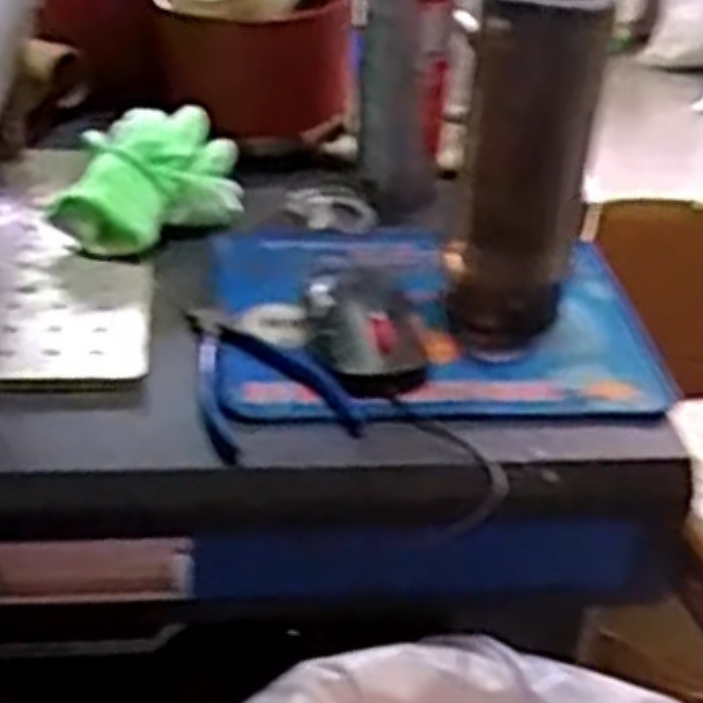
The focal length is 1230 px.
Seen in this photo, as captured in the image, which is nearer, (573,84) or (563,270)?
(573,84)

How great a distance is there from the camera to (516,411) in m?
0.67

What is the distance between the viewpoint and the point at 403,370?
2.213 ft

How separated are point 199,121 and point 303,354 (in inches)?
8.73

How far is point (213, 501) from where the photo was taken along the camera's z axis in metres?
0.63

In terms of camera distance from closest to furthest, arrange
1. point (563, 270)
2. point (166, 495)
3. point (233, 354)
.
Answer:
point (166, 495)
point (233, 354)
point (563, 270)

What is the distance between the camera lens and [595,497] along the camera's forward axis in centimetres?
64.5

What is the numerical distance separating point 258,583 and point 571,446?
18.2 cm

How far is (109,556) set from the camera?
0.63 m

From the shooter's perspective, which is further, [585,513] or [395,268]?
[395,268]

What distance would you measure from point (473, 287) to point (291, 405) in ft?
0.47

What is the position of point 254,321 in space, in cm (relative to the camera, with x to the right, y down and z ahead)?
(-5.8, -1.7, 73.8)

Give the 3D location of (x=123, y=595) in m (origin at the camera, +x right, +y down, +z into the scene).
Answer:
(-0.119, 0.128, 0.641)

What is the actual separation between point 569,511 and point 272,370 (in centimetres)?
18.2

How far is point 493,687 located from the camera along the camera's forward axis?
651 millimetres

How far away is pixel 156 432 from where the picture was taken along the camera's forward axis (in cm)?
62.8

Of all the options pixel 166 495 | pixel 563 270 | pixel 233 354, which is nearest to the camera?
pixel 166 495

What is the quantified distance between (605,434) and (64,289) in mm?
328

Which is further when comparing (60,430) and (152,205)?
(152,205)

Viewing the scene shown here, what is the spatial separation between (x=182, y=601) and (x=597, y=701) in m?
0.23

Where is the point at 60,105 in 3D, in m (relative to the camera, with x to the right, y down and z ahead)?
(-0.208, -0.175, 0.903)

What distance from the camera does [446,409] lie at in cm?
66.7

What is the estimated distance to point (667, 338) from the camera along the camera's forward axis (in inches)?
56.78
